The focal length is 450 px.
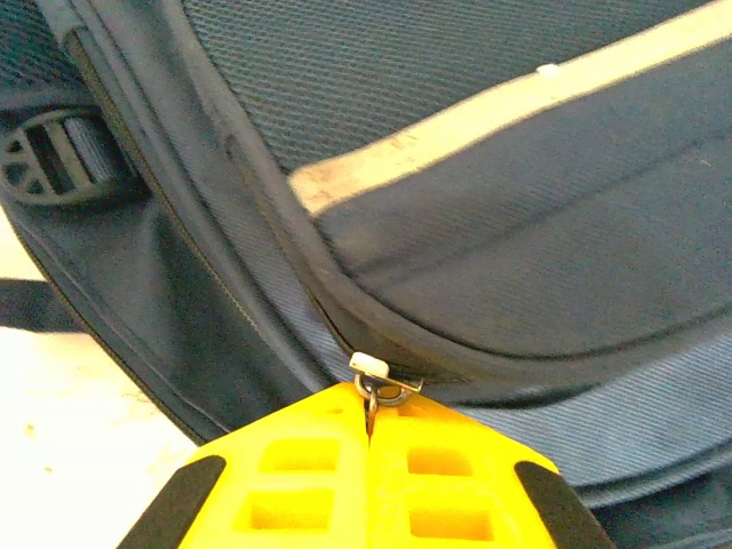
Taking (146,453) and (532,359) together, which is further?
(146,453)

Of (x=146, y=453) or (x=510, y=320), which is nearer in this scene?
(x=510, y=320)

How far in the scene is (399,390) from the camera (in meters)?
0.08

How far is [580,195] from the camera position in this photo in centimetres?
8.1

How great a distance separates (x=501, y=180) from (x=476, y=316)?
0.97 inches

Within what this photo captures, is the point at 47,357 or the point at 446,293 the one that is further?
the point at 47,357

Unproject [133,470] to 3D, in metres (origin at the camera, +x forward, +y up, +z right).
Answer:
(0.172, -0.077, -0.090)

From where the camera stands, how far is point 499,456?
0.06 metres

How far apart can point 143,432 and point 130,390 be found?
0.057 ft

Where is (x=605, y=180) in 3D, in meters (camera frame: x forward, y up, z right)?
(0.082, 0.017, 0.044)

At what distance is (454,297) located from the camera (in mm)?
76

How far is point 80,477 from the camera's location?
0.547 ft

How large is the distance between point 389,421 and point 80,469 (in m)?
0.15

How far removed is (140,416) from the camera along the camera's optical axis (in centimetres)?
17.7

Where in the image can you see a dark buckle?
(52, 160)

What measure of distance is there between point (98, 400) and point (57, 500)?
0.119ft

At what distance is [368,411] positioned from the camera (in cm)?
7.9

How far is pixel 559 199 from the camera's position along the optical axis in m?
0.08
